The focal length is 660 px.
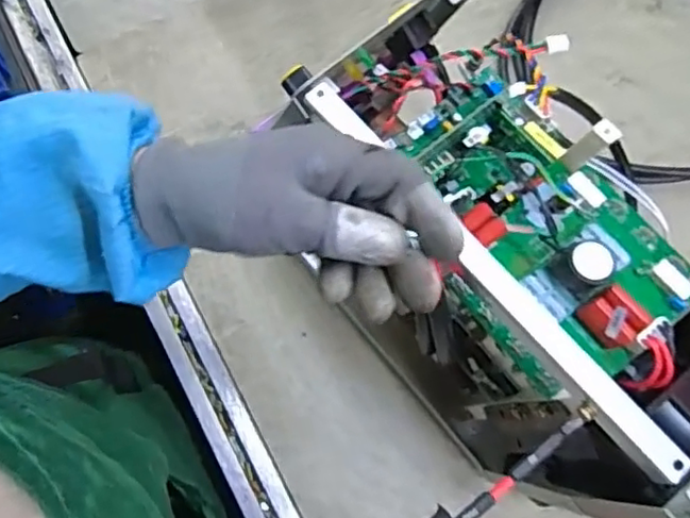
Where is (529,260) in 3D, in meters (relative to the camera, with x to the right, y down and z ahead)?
(0.102, -0.001, 0.409)

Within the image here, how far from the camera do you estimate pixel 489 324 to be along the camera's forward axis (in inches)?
15.58

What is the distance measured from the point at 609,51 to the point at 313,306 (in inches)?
14.93

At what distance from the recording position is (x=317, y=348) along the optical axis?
567 mm

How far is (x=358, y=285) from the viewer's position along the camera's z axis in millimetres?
308

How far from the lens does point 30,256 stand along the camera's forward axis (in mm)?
313

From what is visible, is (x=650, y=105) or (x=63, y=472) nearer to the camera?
(x=63, y=472)

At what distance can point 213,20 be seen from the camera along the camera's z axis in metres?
0.607

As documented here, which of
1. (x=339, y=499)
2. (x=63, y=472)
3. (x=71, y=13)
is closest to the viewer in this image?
(x=63, y=472)

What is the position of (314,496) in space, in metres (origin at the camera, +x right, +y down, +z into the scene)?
(-0.030, 0.188, 0.539)

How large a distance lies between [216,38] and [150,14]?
0.072m

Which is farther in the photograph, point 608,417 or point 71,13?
point 71,13

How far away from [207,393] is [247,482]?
0.078 m

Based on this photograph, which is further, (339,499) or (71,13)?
(71,13)

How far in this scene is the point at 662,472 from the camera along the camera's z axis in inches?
13.67

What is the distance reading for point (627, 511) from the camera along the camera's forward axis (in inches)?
14.53

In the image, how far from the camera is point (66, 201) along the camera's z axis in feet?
1.006

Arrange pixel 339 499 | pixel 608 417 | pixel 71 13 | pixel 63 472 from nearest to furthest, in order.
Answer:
1. pixel 63 472
2. pixel 608 417
3. pixel 339 499
4. pixel 71 13

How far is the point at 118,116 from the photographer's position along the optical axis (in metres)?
0.293

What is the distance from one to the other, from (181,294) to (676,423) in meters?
0.363

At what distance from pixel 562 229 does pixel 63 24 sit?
1.632 ft

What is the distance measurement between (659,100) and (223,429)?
0.503 metres

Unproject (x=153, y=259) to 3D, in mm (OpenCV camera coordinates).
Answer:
(-105, 0, 341)
